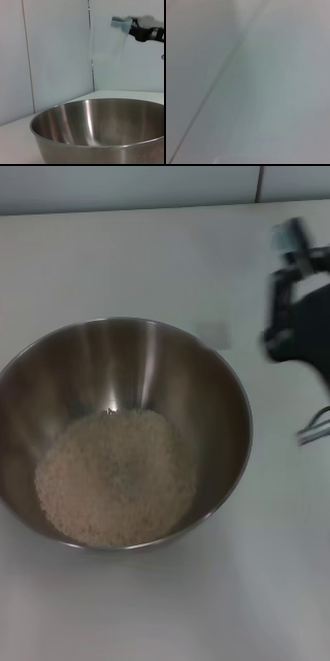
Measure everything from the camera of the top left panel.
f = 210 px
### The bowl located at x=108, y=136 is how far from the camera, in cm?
roughly 38.6 centimetres

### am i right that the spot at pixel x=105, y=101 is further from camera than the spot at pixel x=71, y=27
no

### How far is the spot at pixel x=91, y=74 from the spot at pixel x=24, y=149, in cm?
roughly 61.6 centimetres

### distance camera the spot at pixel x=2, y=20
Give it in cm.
roughly 57.4 centimetres

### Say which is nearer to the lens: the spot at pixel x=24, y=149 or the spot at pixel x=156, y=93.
the spot at pixel x=24, y=149

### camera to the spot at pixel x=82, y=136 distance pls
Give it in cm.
roughly 38.4 centimetres

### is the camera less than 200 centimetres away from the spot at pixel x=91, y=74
yes

